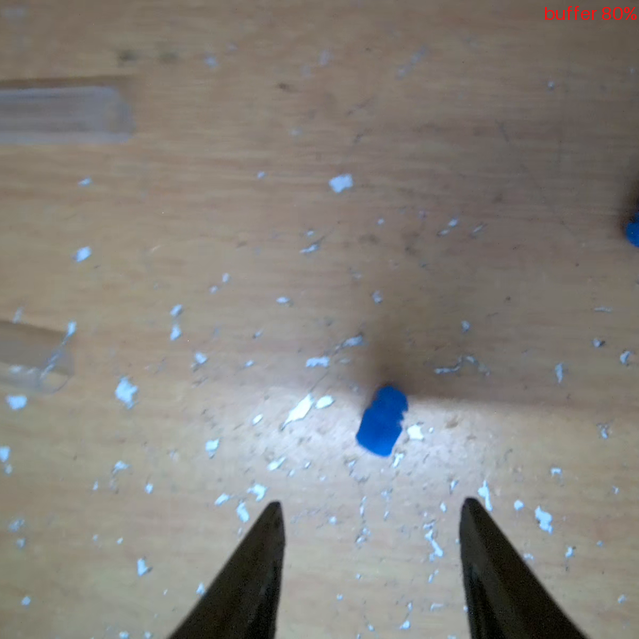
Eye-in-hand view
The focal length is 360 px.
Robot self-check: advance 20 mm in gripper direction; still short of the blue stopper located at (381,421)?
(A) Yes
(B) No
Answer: A
